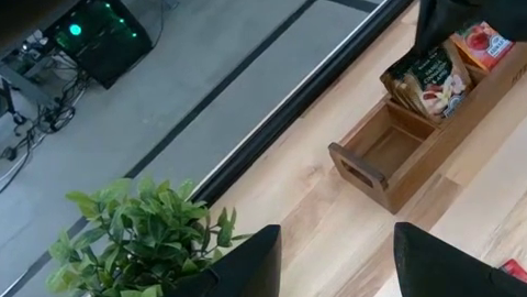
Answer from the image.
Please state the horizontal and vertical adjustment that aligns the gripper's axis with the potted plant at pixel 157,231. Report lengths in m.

Left: 0.134 meters / down: 0.084 meters.

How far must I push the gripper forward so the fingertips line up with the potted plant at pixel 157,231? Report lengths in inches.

About 6.4 inches.

